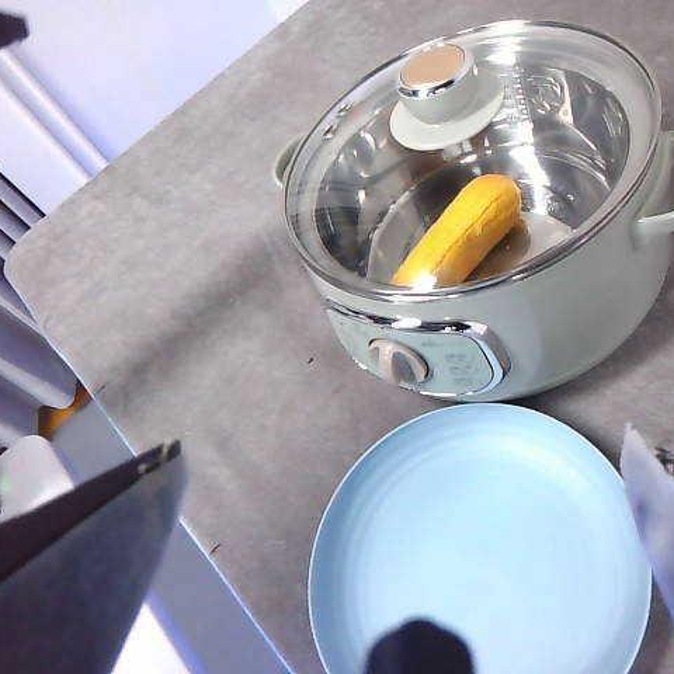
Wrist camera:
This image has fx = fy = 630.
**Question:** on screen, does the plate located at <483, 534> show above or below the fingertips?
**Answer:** The plate located at <483, 534> appears below the fingertips in the picture.

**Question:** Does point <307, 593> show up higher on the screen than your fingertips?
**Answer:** No.

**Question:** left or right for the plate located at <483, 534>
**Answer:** Right, no doubt.

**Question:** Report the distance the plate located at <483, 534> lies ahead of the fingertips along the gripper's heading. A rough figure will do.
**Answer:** About 8 inches, forward only.

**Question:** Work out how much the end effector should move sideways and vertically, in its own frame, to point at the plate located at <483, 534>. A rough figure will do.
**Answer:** You'd move 2 inches right and 7 inches down.

